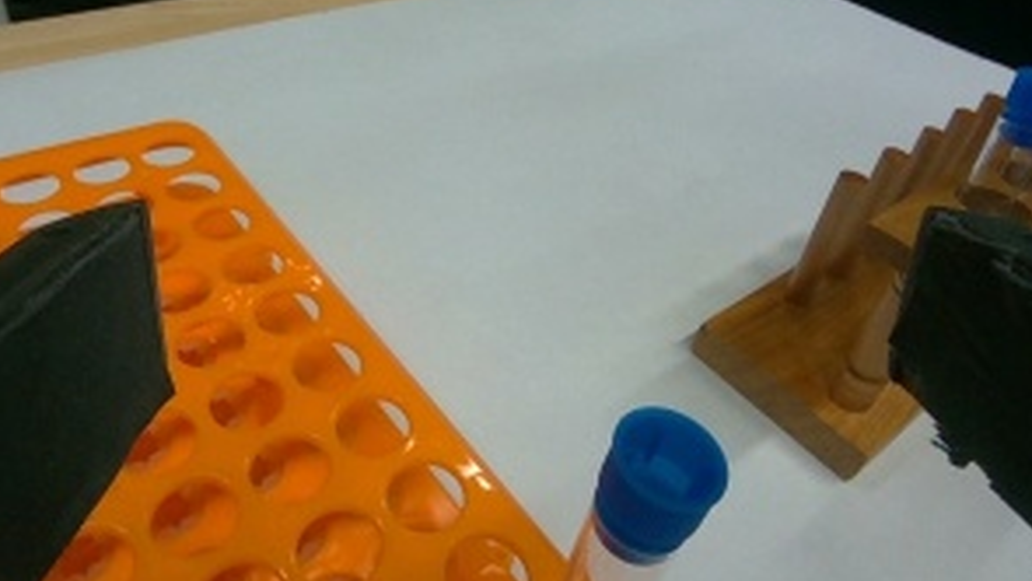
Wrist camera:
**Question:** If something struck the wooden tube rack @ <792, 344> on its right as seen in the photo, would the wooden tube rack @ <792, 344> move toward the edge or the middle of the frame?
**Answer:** the middle

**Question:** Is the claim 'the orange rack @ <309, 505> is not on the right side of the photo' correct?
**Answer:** yes

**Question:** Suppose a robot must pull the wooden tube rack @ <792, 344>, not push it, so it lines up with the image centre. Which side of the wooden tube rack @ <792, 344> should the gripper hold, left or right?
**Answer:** left

